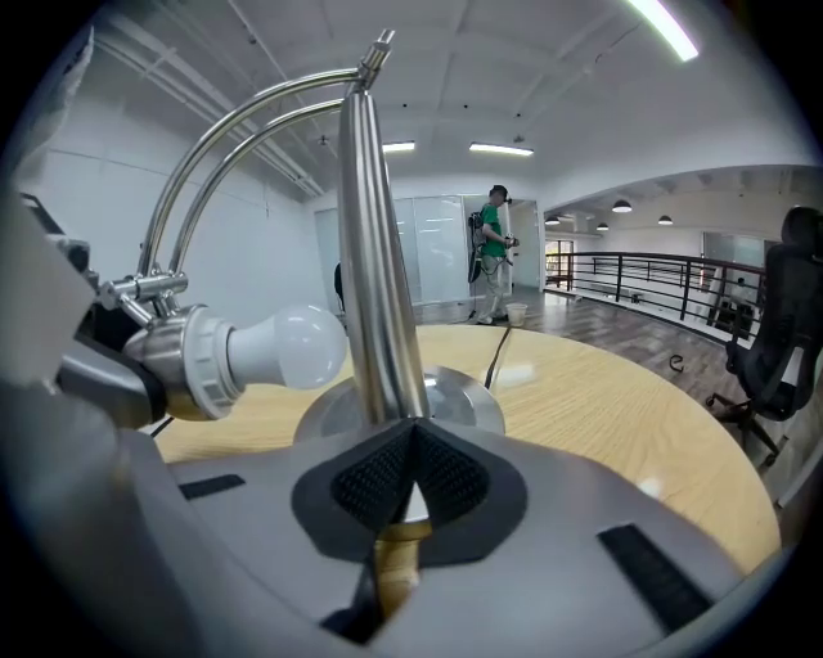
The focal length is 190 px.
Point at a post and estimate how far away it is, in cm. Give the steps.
Pixel: (376, 288)
Edges: (341, 261), (401, 251)
Size in pixels = √((401 - 341)² + (261 - 251)²) = 61 px
Physical size ≈ 3.5 cm
Depth = focal length · physical size / size in pixels = 190 · 3.5 / 61 = 10.9 cm
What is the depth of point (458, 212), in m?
3.89
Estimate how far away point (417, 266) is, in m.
4.20
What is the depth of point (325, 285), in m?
4.14
